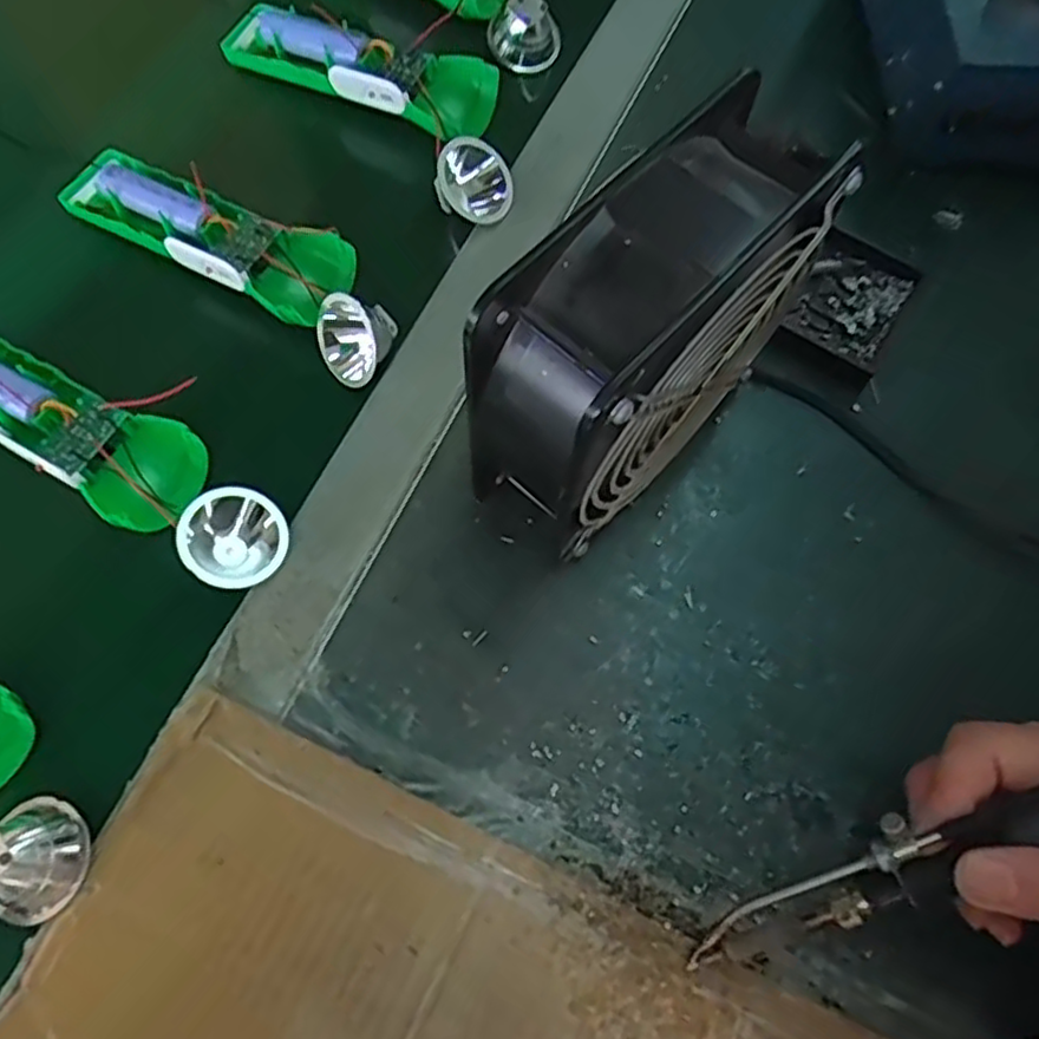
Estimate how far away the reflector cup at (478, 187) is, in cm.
40.6
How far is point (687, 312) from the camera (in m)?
0.28
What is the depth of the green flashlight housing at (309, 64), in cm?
42.8
